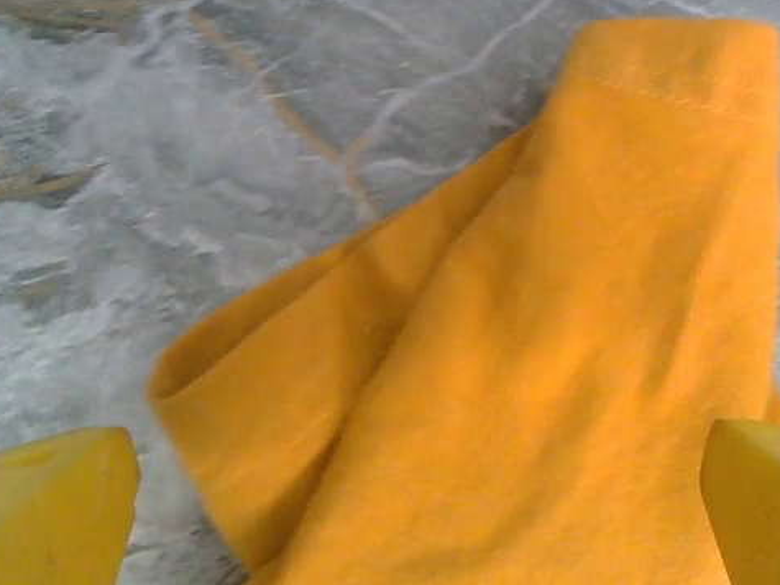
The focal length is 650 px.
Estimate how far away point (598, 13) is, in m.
0.18
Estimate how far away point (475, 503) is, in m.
0.13
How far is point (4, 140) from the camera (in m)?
0.14
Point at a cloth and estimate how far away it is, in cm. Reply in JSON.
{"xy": [455, 414], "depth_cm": 13.1}
